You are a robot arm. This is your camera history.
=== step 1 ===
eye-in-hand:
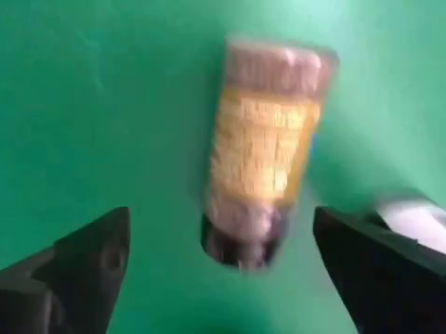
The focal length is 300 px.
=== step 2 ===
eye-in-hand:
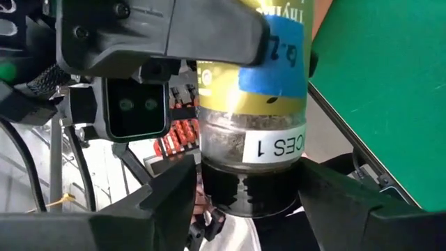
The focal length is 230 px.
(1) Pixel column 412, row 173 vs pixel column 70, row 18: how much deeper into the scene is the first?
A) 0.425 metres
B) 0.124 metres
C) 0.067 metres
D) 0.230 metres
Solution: D
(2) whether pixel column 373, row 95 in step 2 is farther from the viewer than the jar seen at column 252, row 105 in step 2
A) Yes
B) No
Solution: A
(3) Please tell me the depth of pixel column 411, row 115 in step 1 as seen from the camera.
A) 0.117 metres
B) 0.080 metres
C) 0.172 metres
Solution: C
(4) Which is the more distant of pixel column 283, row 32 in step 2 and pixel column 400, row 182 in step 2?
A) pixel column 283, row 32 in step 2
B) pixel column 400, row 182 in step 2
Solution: B
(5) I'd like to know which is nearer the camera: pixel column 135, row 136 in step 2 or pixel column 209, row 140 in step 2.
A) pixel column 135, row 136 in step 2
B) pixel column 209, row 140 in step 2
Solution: B
